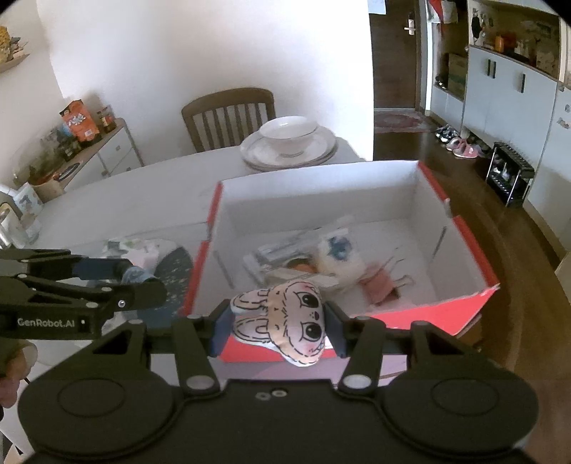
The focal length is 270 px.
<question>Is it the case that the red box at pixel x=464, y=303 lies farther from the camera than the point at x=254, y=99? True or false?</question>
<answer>false</answer>
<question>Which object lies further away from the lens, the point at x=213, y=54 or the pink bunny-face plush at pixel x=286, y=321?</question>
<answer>The point at x=213, y=54 is the farther one.</answer>
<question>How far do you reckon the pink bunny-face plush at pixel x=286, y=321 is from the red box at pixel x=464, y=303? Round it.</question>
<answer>My estimate is 16 cm.</answer>
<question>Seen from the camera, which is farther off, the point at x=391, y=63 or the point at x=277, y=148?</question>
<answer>The point at x=391, y=63 is the farther one.</answer>
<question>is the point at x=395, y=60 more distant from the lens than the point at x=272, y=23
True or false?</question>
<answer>true</answer>
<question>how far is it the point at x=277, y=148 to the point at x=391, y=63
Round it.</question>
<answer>They're about 271 cm apart.</answer>
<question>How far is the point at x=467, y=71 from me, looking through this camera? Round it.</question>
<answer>The point at x=467, y=71 sits about 149 cm away.</answer>
